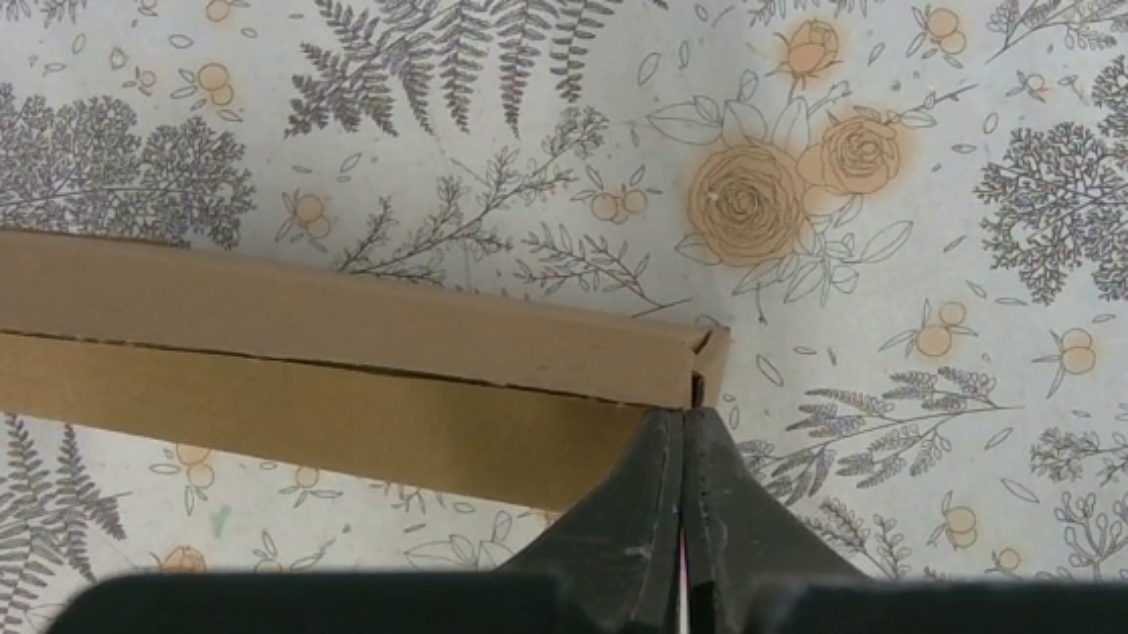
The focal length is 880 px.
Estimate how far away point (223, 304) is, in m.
0.174
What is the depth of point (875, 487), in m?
0.293
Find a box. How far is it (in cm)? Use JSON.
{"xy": [414, 383], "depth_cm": 16.3}
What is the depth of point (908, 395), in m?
0.293
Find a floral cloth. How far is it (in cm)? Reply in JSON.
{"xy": [1027, 110], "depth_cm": 29.2}
